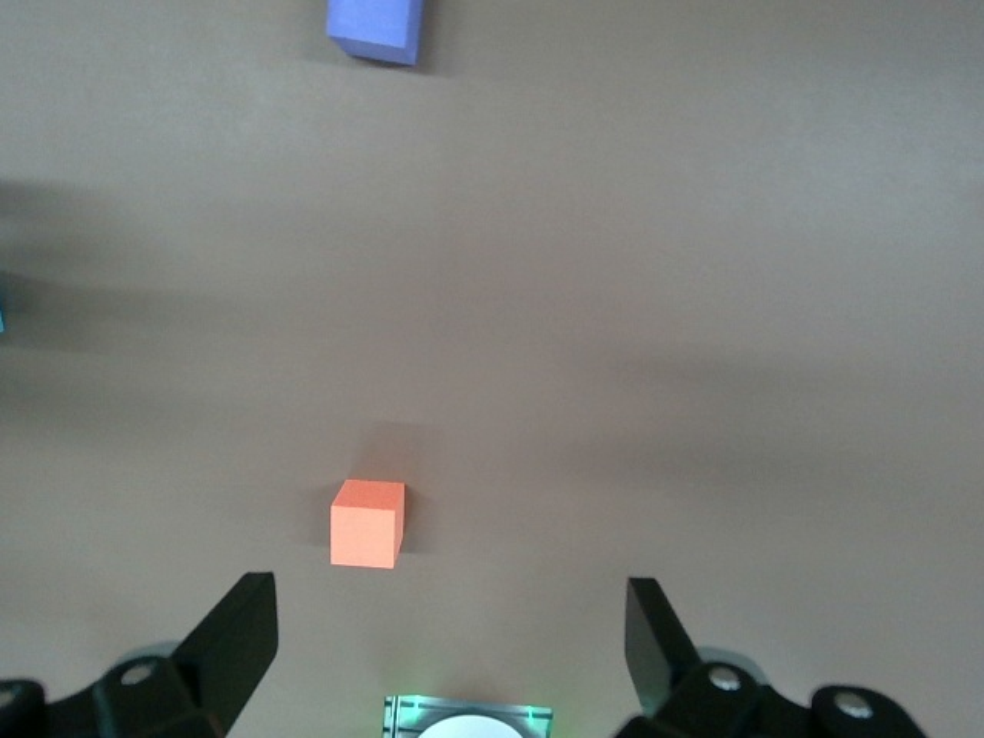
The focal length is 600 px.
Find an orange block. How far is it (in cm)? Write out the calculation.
Pixel: (366, 508)
Endpoints: (364, 566), (369, 482)
Size in pixels = √((369 − 364)² + (566 − 482)²) = 84 px
Actual size ≈ 8.1 cm
Depth = focal length × actual size ÷ size in pixels = 600 × 8.1 ÷ 84 = 57.9 cm
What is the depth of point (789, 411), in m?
0.586
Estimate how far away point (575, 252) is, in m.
0.543
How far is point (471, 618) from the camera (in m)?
0.654
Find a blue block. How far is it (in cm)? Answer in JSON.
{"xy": [374, 29], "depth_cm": 43.9}
